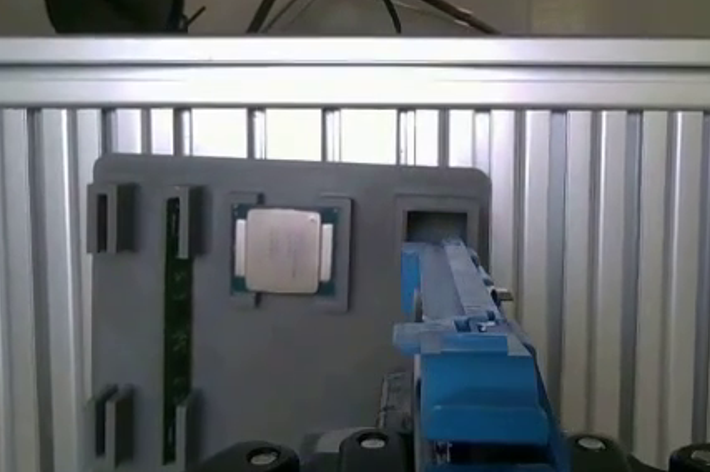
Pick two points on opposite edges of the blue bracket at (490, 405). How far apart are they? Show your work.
True size ≈ 2.2 cm
Edge pixels: (416, 417), (546, 397)
Size in the image = sqrt((546 - 416)^2 + (417 - 397)^2) = 132 px
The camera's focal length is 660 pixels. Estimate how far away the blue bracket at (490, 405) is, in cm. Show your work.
Distance = focal length * true size / size in the image = 660 * 2.2 / 132 = 11.0 cm
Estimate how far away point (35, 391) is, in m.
0.35
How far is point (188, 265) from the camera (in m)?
0.33
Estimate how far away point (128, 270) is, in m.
0.34
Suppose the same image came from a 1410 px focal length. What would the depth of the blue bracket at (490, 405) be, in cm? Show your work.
Distance = focal length * true size / size in the image = 1410 * 2.2 / 132 = 23.5 cm
